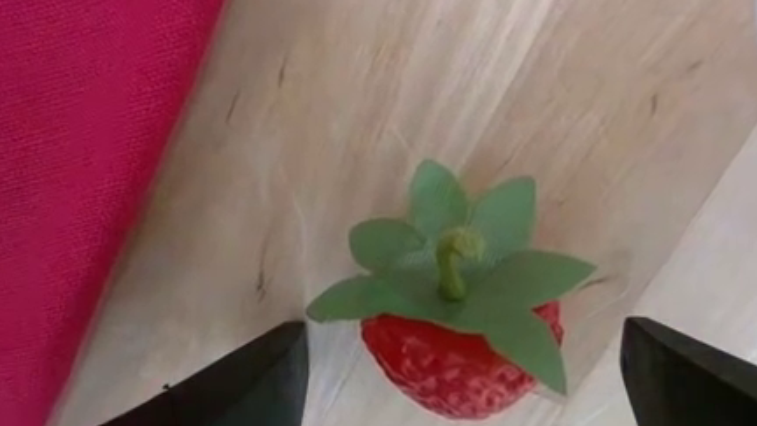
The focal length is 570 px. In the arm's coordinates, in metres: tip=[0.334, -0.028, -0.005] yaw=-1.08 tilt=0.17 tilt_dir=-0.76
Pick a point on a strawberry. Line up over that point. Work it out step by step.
Strawberry: at (452, 339)
Spot straight below the gripper: (463, 341)
Offset right in the picture ~ -0.009 m
Offset up in the picture ~ 0.014 m
Picture right, in the arm's axes = (cos(yaw), sin(yaw)) = (cos(-1.08), sin(-1.08)) = (0.471, -0.882)
Picture up, in the arm's axes = (-sin(yaw), cos(yaw)) = (0.882, 0.471)
Move = offset right * picture right + offset up * picture up = -0.009 * (0.471, -0.882) + 0.014 * (0.882, 0.471) = (0.008, 0.015) m
New position = tip + move = (0.334, -0.028) + (0.008, 0.015) = (0.342, -0.013) m
Length of the move = sqrt(0.008**2 + 0.015**2) = 0.017 m
Already lined up (within 0.02 m)? 0.017 < 0.02, so yes
